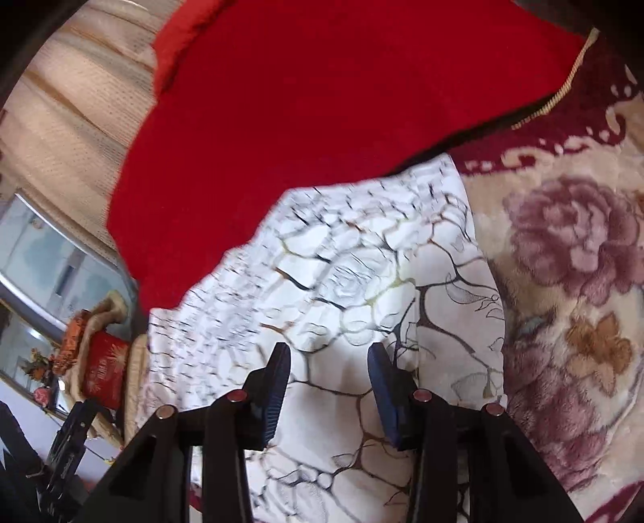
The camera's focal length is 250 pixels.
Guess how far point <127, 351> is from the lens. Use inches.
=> The camera is 31.0 inches from point <127, 351>.
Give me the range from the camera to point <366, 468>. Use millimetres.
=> Estimated at 97 millimetres.
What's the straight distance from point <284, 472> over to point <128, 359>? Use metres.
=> Best guess: 1.055 metres.
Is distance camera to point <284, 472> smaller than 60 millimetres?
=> no
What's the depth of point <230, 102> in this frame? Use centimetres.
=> 36.3 centimetres, roughly.
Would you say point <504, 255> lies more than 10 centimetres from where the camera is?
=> yes
